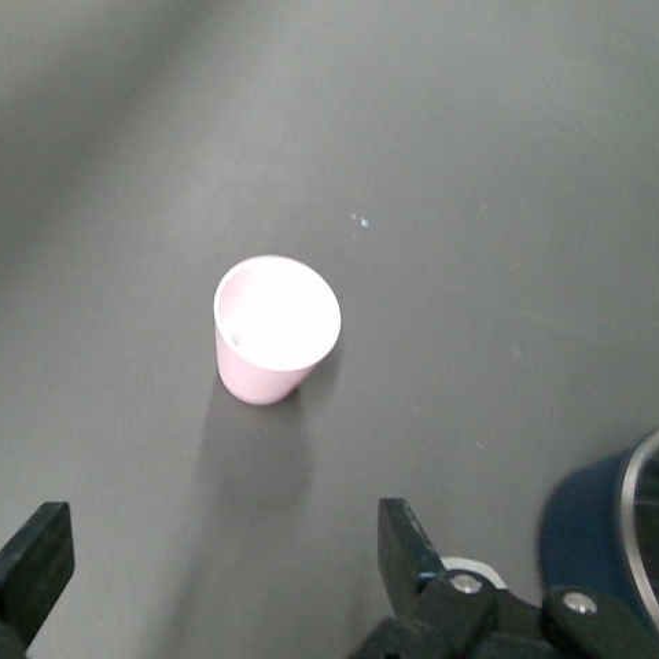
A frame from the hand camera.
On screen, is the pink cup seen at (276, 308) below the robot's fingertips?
No.
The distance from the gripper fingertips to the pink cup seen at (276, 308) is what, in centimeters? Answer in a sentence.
The straight-line distance between the gripper tips and the pink cup seen at (276, 308) is 20.8 cm.
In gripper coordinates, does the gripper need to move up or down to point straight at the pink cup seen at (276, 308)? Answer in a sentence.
For pointing at the pink cup seen at (276, 308), the required vertical shift in gripper coordinates is up.
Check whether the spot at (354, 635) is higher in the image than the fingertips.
No.
